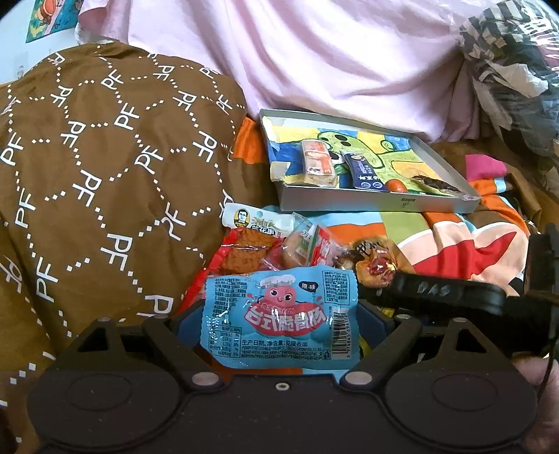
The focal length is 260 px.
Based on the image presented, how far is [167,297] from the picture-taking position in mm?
179

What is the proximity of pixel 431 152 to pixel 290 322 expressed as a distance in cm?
50.9

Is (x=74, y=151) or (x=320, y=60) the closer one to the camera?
(x=74, y=151)

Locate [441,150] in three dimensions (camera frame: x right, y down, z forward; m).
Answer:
(0.352, -0.202, 0.478)

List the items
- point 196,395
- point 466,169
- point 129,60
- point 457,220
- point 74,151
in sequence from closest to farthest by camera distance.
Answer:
1. point 196,395
2. point 74,151
3. point 129,60
4. point 457,220
5. point 466,169

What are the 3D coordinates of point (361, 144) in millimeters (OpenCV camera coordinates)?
(154, -190, 470)

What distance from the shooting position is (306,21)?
0.368 m

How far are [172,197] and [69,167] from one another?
117mm

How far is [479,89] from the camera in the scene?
1.293ft

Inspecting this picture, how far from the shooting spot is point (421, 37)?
1.354 ft

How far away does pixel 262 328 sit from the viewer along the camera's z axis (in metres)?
0.131

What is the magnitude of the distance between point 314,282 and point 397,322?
0.056m

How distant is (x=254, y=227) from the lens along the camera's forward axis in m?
0.285

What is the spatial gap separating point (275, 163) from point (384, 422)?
25.3cm

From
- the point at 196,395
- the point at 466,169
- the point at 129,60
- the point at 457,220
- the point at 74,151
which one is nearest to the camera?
the point at 196,395

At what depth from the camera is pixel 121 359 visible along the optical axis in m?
0.061

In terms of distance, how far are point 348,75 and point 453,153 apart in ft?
0.897

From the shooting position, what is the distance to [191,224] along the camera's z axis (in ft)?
0.816

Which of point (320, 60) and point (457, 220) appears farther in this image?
point (320, 60)

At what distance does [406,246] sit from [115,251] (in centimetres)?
32.0

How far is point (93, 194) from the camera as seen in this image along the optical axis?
0.197m

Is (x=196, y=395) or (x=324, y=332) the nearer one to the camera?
(x=196, y=395)

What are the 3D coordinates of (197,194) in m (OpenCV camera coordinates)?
(-0.089, -0.049, 0.260)
